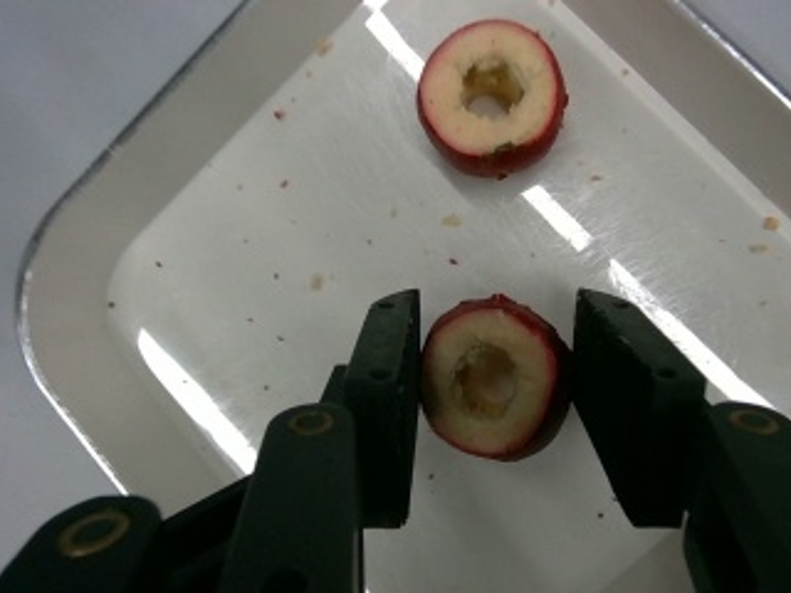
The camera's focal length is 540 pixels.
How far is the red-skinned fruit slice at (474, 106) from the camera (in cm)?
10.1
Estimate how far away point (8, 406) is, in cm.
14.1
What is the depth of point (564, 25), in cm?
11.8
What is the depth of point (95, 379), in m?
0.125
